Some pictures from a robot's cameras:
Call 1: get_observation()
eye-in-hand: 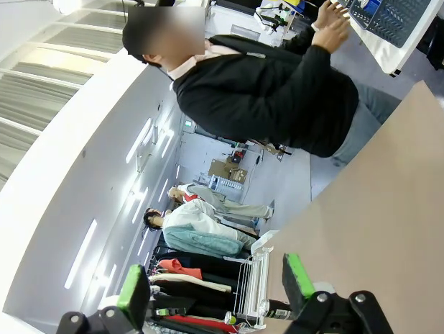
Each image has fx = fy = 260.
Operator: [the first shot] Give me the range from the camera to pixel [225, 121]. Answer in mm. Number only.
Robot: 733
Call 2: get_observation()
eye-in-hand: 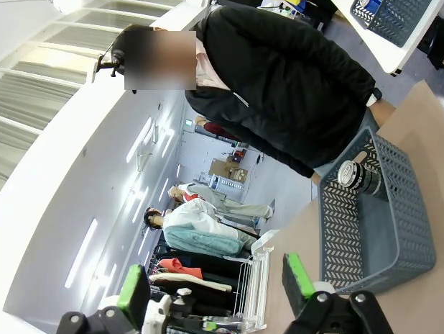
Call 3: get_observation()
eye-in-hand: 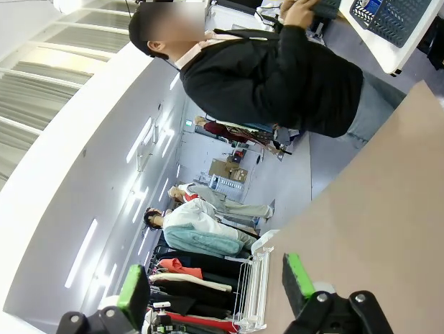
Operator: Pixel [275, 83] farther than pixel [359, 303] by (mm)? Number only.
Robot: 664
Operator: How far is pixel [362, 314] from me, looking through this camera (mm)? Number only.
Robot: 80
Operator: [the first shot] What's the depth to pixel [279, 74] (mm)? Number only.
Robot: 712
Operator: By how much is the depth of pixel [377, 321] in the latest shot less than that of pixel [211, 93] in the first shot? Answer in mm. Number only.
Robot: 652
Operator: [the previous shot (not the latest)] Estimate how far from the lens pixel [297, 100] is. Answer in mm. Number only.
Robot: 705
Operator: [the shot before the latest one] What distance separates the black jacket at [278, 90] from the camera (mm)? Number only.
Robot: 696
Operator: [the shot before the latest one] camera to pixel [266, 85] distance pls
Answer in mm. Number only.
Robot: 699
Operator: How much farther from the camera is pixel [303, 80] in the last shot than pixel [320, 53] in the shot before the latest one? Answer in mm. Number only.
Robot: 107
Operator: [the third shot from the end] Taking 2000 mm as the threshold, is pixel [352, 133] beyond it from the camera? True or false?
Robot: false
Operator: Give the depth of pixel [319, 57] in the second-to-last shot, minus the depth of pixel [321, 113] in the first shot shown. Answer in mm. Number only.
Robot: -124
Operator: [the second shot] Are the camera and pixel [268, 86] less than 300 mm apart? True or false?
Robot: false
